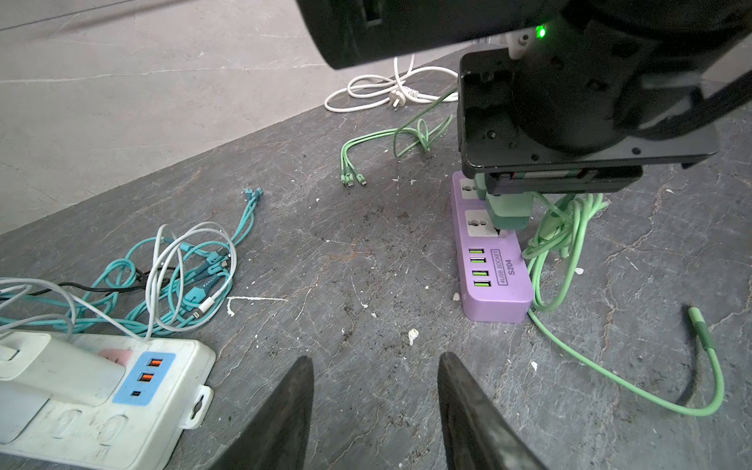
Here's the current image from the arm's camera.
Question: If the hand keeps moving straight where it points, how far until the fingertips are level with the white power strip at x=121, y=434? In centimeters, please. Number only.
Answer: 3.9

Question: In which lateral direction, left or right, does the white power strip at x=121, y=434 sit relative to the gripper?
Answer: left

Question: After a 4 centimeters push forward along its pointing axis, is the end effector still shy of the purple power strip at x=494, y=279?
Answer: Yes.

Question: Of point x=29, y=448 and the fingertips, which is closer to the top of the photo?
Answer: The fingertips.

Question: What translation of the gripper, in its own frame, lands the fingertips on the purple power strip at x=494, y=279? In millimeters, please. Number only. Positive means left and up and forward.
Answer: [-97, -45, 106]

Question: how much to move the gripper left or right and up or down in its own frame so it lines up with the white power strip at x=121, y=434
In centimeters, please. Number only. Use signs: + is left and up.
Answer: [16.9, -11.0]

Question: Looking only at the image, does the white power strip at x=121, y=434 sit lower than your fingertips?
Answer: Yes.

